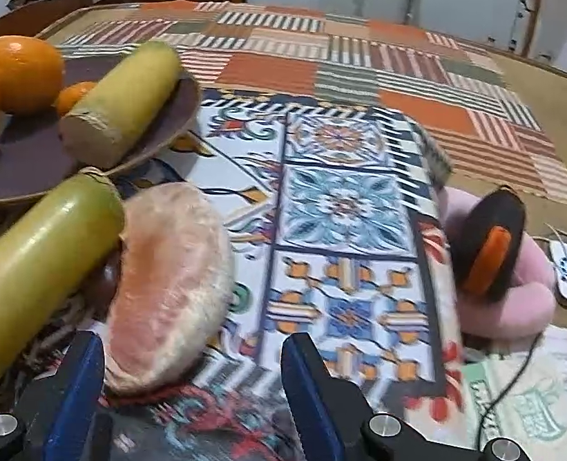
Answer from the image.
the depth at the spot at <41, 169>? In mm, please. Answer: Roughly 206 millimeters from the viewpoint.
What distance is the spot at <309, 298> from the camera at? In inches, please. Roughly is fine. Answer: Roughly 7 inches from the viewpoint.
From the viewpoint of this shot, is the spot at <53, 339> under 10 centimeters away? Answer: Nope.
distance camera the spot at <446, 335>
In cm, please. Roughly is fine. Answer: Around 16 centimeters.
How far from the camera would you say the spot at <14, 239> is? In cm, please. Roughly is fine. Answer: Somewhere near 13 centimeters.
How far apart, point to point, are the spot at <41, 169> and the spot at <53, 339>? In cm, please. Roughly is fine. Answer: 11 centimeters or so.
